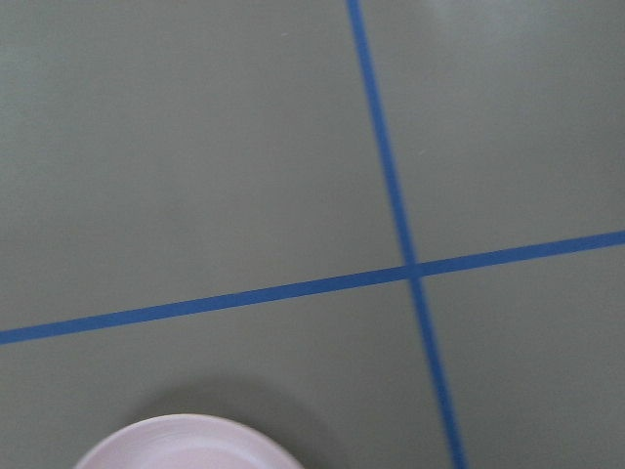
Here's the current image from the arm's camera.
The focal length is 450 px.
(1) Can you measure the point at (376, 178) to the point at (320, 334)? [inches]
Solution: 4.9 in
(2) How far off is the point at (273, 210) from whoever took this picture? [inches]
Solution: 13.7 in
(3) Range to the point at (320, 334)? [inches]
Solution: 13.3 in
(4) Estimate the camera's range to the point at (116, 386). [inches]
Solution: 13.4 in
